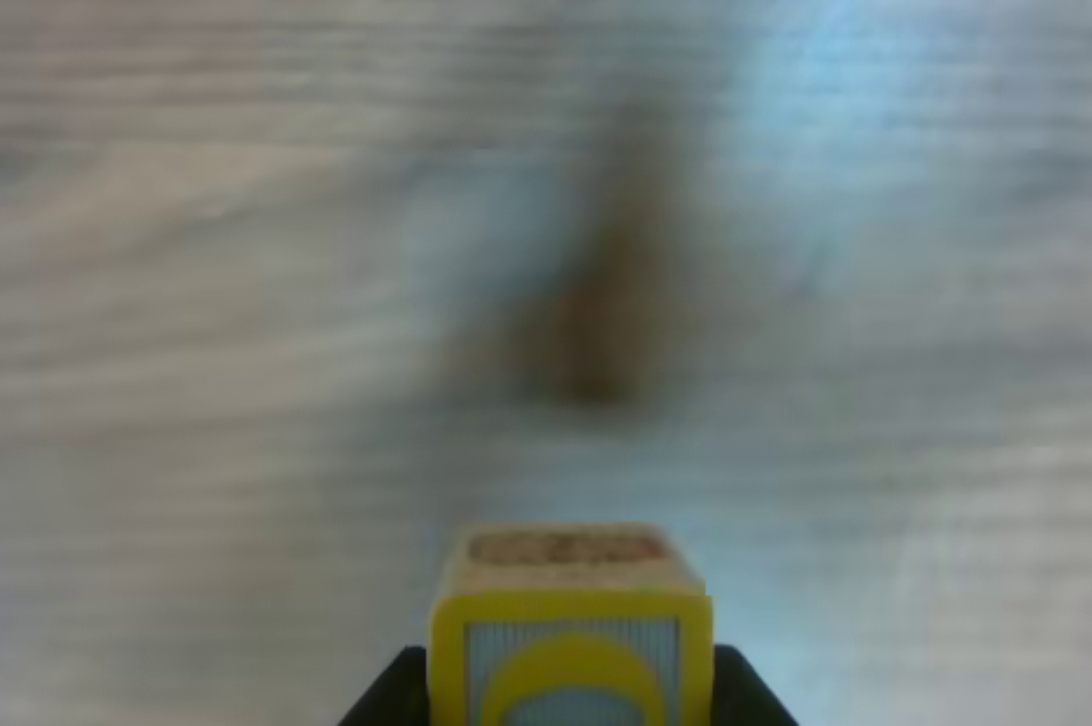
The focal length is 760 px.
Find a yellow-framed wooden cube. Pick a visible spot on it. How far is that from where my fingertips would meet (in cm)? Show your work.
Where the fingertips would meet: pixel (551, 688), depth ≈ 9.5 cm
Yellow-framed wooden cube: pixel (569, 650), depth ≈ 7.9 cm
Ahead = object depth - fingertip depth = 7.9 - 9.5 = -1.6 cm
Right of the fingertips ≈ 0.2 cm
Down from the fingertips ≈ -1.0 cm
Total distance = √(ahead² + right² + down²) = √((-1.6)² + 0.2² + (-1.0)²) = 1.9 cm
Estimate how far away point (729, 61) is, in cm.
11.7
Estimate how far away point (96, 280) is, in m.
0.14
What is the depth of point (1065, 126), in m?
0.11
